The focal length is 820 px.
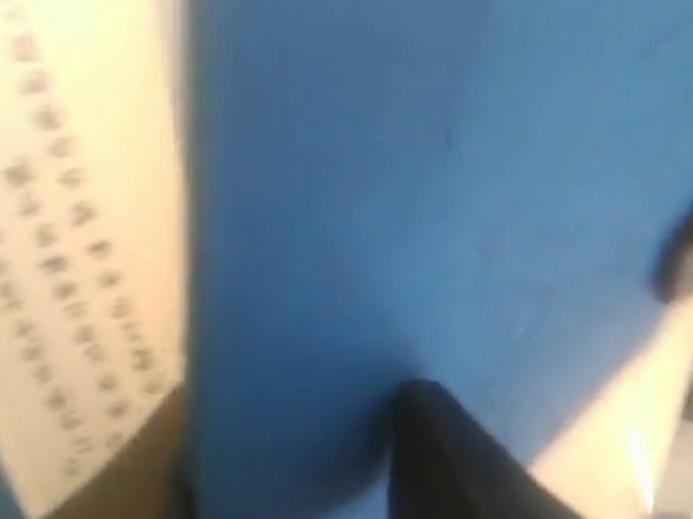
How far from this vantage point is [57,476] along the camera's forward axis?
14.4cm

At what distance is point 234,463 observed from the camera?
0.301ft

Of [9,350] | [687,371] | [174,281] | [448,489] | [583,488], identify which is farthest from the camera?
[687,371]

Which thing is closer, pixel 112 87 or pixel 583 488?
pixel 112 87

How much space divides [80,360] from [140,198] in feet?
0.122

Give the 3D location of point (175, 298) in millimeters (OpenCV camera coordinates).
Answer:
(-37, 9, 177)

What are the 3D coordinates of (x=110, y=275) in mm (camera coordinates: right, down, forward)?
(-46, 3, 160)

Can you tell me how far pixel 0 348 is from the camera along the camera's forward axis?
0.137m

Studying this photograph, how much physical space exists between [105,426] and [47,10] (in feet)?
0.259

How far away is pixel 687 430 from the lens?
1286 millimetres

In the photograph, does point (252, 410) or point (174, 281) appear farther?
point (174, 281)

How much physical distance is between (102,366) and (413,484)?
0.086m

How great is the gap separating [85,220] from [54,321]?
2.1 cm

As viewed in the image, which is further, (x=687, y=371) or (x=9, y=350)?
(x=687, y=371)

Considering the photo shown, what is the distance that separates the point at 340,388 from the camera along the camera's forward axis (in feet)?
0.343

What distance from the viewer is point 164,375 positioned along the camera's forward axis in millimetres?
170

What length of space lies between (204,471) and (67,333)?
2.84 inches

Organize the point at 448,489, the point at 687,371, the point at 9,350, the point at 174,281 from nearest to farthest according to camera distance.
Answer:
the point at 448,489 → the point at 9,350 → the point at 174,281 → the point at 687,371

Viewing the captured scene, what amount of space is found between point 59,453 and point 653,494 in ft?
1.642

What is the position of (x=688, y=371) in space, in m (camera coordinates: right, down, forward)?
(0.306, 0.101, 0.749)

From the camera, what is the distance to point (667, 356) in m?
0.672

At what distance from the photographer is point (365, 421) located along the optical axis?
112mm

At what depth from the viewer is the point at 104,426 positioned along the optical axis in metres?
0.154
